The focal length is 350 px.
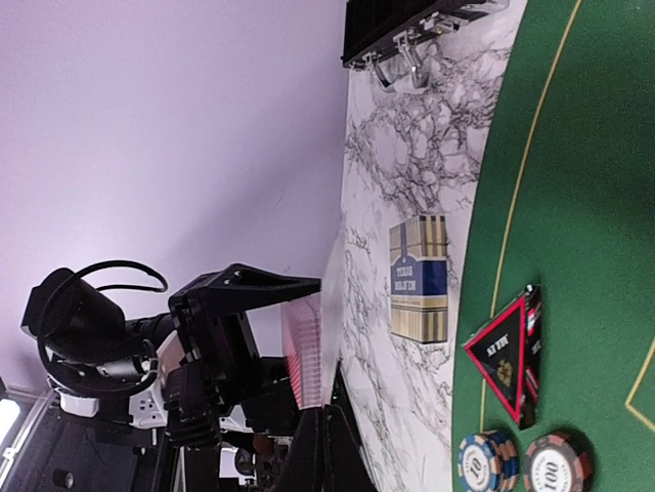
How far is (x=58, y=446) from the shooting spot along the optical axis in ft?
7.345

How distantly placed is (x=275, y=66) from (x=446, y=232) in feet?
1.442

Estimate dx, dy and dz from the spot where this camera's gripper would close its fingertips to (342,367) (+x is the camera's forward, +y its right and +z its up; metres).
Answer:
(0.463, 0.037, -0.152)

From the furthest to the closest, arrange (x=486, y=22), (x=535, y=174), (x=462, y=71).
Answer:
1. (x=462, y=71)
2. (x=486, y=22)
3. (x=535, y=174)

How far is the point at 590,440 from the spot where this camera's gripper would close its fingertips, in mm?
111

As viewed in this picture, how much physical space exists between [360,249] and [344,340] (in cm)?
16.5

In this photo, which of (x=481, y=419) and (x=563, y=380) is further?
(x=481, y=419)

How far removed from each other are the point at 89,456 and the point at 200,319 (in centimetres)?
408.9

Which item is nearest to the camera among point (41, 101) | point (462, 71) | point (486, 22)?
point (486, 22)

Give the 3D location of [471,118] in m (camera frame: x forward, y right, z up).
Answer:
(0.200, 0.096, 0.079)

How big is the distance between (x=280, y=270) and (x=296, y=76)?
1.159ft

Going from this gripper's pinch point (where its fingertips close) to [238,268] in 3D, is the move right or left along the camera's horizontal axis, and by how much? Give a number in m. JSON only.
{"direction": "left", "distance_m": 0.062}

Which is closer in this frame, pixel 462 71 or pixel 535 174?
pixel 535 174

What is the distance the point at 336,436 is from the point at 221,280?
17.4cm

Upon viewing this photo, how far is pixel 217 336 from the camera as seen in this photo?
0.228 metres

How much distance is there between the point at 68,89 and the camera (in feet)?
1.575

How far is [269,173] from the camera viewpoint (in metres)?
0.597

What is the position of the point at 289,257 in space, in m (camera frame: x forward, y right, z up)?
(0.661, -0.057, -0.027)

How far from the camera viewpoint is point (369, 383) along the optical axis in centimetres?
40.4

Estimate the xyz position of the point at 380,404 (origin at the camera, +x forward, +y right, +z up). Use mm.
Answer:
(364, 68, -180)

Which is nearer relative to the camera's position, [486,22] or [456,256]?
[486,22]

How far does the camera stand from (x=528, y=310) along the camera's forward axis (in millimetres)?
139

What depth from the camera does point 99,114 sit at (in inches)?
20.06

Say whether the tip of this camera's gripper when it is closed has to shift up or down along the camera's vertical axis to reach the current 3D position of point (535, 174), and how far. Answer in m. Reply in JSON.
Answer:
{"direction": "up", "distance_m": 0.084}

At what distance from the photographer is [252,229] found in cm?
63.1

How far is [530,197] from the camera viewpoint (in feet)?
0.487

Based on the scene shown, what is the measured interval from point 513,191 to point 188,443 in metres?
0.210
